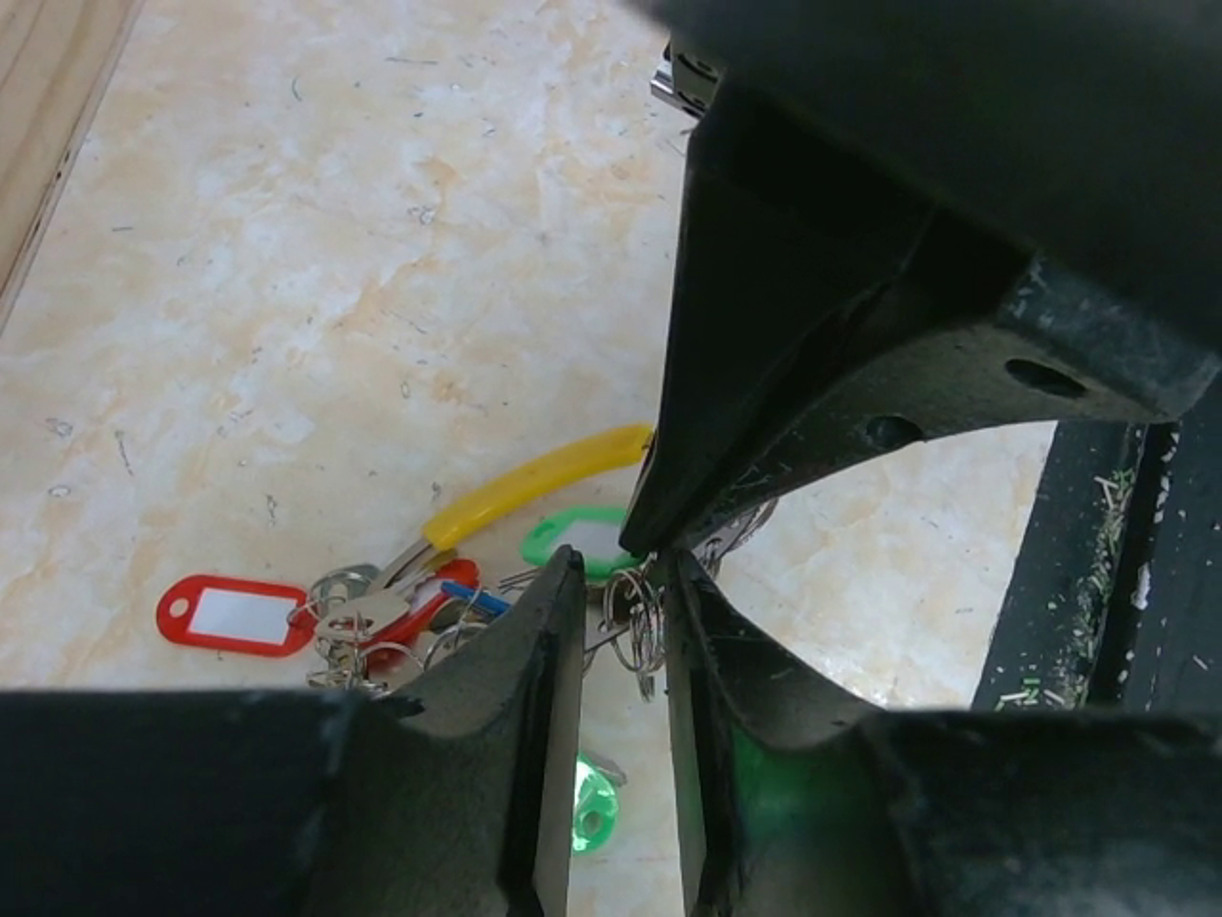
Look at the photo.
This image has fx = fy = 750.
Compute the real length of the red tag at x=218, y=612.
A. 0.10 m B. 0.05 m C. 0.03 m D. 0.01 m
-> B.
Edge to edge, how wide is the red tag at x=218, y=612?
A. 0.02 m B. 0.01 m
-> A.
